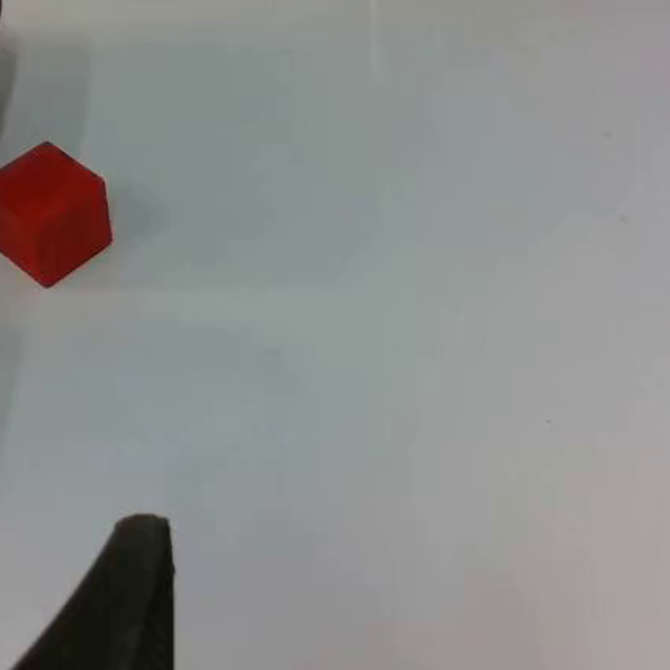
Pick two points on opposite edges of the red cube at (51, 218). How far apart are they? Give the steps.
Real size: about 6.6 cm
Edges: (13, 161), (82, 263)
Size in pixels = sqrt((82 - 13)^2 + (263 - 161)^2) = 123 px
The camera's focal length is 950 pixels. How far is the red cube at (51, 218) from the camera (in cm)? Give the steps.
Distance = focal length * real size / size in pixels = 950 * 6.6 / 123 = 51.0 cm
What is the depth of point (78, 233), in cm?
51.5
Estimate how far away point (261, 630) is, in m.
0.394
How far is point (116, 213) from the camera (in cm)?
55.8
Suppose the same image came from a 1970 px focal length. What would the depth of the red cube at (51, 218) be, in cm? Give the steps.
Distance = focal length * real size / size in pixels = 1970 * 6.6 / 123 = 105.7 cm
